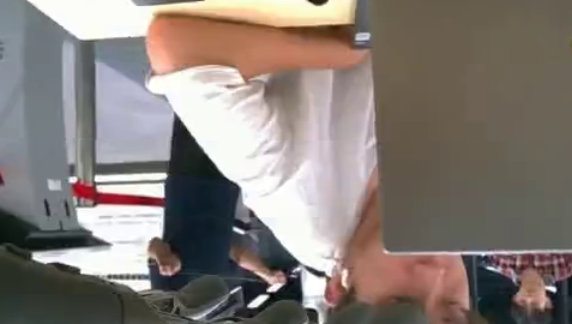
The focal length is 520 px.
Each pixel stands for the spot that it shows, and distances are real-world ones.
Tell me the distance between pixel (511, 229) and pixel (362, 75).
around 40.4 cm
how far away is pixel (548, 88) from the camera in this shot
around 36.5 cm
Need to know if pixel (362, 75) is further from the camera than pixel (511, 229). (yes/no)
yes
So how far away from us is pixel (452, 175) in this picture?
around 34.8 cm
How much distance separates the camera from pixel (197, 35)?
around 57.8 cm
